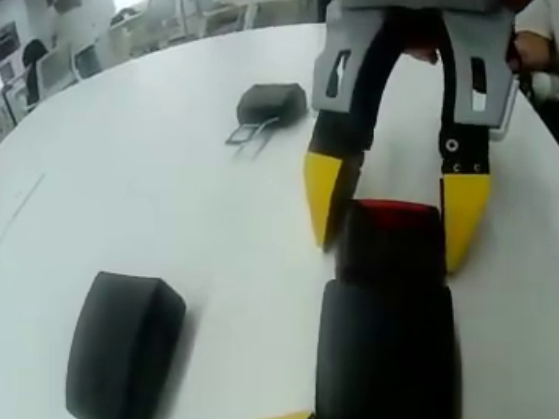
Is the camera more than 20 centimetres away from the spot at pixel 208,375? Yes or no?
no
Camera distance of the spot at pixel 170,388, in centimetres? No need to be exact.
14 centimetres
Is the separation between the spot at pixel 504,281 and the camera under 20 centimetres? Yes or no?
yes
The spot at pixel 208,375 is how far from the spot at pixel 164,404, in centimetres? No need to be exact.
3 centimetres
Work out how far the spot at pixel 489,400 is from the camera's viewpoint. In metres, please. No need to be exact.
0.10 metres
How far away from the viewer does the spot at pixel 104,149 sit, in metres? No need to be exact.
0.34 metres
